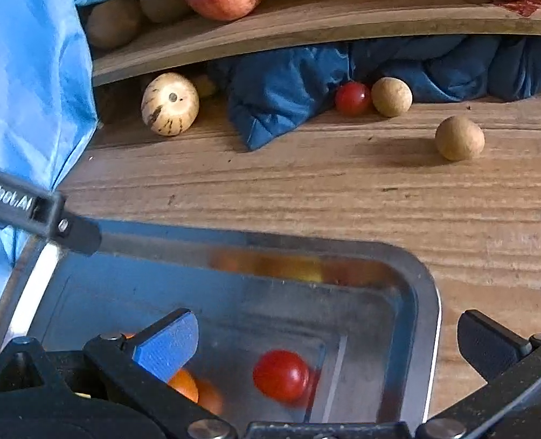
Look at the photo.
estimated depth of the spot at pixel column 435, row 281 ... 18.7 cm
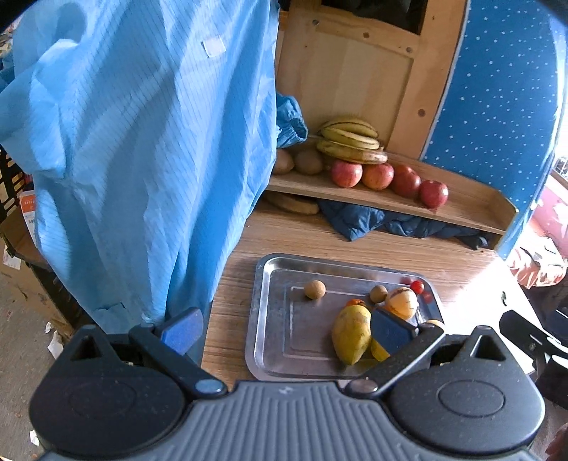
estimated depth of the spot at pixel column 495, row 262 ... 52.0 cm
